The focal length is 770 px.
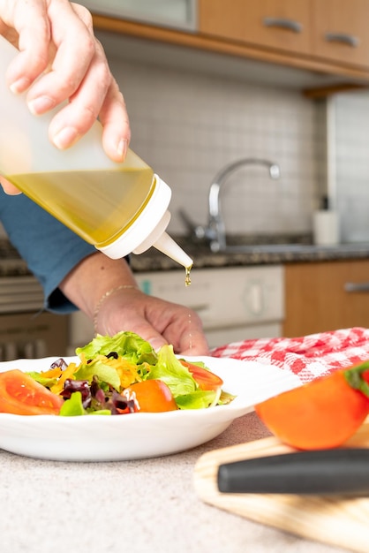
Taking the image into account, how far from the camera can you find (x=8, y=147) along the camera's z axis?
651 mm

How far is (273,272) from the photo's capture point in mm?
2510

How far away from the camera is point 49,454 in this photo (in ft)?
1.97

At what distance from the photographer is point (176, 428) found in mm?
586

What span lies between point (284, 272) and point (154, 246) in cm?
188

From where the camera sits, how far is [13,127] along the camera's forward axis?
644 mm

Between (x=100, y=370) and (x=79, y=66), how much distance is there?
0.26 metres

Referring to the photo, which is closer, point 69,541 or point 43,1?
point 69,541

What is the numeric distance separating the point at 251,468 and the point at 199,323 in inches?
24.0

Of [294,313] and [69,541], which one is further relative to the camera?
[294,313]

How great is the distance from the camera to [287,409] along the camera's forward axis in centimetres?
52

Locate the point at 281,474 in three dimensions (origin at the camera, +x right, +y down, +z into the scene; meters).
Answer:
(0.06, 0.11, 0.44)

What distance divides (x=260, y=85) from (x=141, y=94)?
27.3 inches

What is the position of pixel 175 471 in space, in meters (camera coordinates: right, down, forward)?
(-0.01, 0.15, 0.58)

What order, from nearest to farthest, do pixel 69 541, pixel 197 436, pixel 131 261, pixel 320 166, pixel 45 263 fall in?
pixel 69 541 < pixel 197 436 < pixel 45 263 < pixel 131 261 < pixel 320 166

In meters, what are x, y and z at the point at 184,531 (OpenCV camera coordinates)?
(0.00, 0.15, 0.45)

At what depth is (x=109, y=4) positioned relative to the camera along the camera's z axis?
7.68 feet

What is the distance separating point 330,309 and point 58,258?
163 centimetres

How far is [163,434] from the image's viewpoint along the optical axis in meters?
0.59

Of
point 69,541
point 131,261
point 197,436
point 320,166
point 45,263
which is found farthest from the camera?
point 320,166

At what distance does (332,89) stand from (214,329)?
1614mm

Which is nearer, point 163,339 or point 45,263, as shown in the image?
point 163,339

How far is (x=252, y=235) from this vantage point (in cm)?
335
